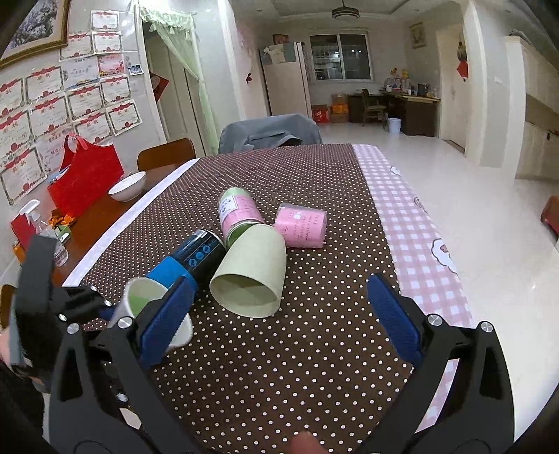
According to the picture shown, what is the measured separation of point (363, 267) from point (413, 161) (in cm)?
256.2

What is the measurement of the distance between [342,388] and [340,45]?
5287mm

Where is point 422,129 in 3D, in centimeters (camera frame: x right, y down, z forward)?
(251.8, -153.2, 296.1)

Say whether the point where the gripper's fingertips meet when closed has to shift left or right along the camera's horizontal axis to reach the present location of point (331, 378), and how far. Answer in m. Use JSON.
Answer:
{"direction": "right", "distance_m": 0.050}

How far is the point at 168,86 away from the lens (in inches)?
73.85

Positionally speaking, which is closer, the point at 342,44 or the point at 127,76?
the point at 127,76

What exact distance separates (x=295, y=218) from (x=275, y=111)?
378.8 cm

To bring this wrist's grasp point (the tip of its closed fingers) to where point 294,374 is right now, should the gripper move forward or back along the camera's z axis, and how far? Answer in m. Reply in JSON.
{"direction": "forward", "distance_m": 0.041}

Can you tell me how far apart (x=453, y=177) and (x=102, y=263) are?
2788 millimetres

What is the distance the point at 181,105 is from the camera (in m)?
2.04

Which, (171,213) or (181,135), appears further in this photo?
(181,135)

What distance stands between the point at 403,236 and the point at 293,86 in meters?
3.73

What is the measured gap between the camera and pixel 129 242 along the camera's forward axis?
40.6 centimetres

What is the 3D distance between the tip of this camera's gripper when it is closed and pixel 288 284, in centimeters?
14.9

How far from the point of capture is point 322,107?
423.8 centimetres

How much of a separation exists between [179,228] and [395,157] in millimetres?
2664

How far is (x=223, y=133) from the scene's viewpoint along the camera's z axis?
1.01 m

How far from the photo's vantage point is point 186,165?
2.596ft

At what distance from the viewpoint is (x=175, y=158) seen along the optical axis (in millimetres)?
1001

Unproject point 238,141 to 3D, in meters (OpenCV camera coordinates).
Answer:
(-0.197, -0.365, 1.002)

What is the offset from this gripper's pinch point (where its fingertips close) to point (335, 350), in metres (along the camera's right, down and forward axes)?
(0.057, 0.101, 0.055)

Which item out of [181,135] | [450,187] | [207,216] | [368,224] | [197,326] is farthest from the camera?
[181,135]

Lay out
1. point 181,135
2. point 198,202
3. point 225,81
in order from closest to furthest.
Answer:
point 198,202
point 225,81
point 181,135

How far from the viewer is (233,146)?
1010 millimetres

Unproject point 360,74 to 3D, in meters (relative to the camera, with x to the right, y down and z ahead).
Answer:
(1.795, -3.133, 3.796)

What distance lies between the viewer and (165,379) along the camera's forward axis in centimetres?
16.6
